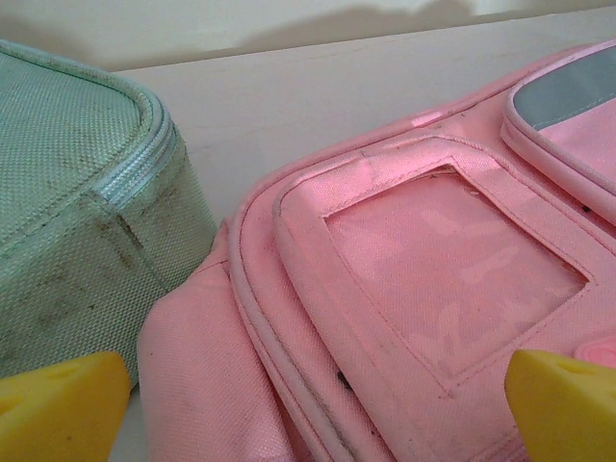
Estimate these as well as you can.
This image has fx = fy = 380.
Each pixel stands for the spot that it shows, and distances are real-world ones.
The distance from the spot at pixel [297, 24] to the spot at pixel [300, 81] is 11.0cm.
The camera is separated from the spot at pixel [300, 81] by 33.5cm.
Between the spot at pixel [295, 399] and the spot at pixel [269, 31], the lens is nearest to the spot at pixel [295, 399].
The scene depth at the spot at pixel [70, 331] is 12.3cm.
